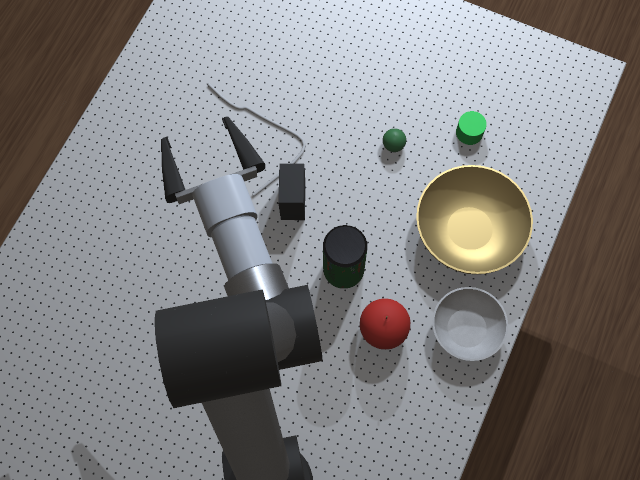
Operator: Estimate the depth separation of the spot at pixel (541, 302) relative to the bowl at pixel (470, 323).
Robot: Approx. 0.78m.
Operator: Depth of the ball at pixel (394, 140) from the viewer?
Robot: Approx. 1.41m.
Operator: If I'm looking through this camera, how far away is the spot at pixel (523, 18)?
Robot: Approx. 2.40m.
Operator: From the camera, how far is the spot at pixel (359, 278)?
Robot: Approx. 1.35m.
Operator: I'd like the distance from the camera to the can at pixel (344, 256).
Robot: Approx. 1.26m.
Operator: camera to the spot at pixel (316, 476) distance pls
Robot: Approx. 1.28m.
Operator: Distance, the can at pixel (344, 256) to the spot at pixel (523, 18)?
Robot: Approx. 1.41m.
